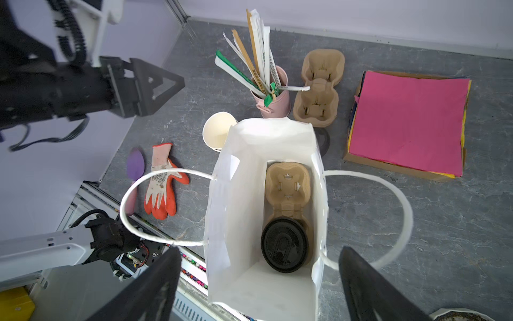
How far ahead along the tool axis is the black lid from the TCP? A rough figure will do.
Answer:
Roughly 0.17 m.
If the gripper were to line up with the black lid, would it shift left or right?
Answer:
Right.
